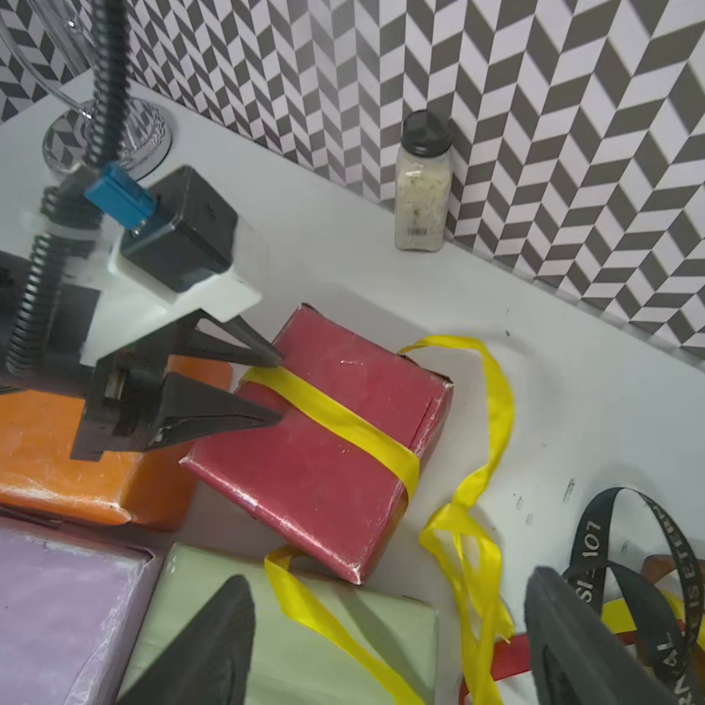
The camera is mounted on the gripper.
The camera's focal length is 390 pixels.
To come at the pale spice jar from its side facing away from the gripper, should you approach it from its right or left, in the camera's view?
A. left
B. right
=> B
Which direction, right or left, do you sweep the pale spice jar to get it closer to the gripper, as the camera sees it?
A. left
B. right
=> A
